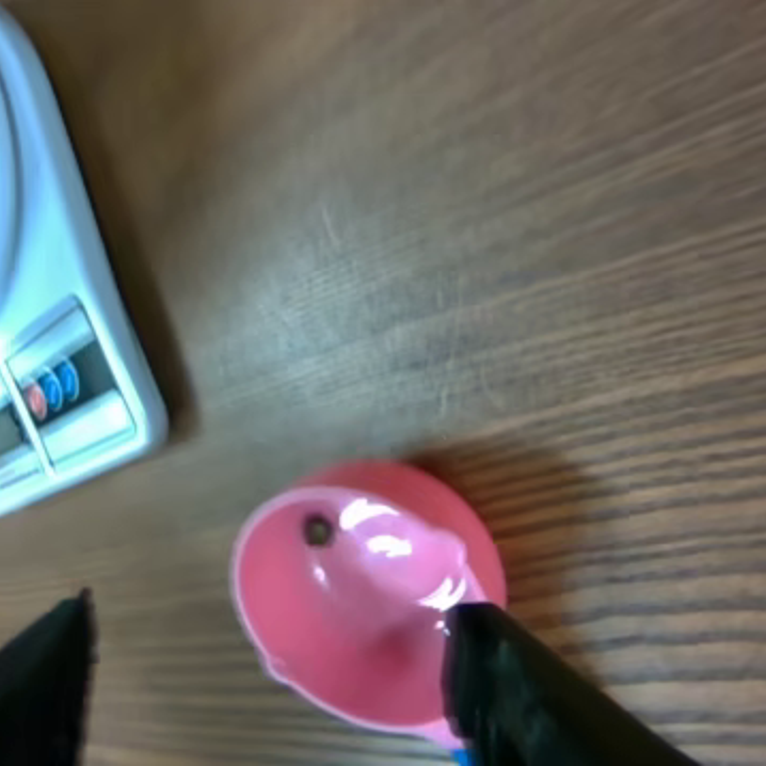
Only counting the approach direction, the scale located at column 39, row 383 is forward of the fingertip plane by 190mm.
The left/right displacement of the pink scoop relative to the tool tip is 18mm right.
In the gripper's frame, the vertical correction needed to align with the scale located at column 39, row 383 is 50mm down.
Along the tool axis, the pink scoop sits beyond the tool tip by 92mm.
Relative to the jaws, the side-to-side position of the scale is 102mm left.
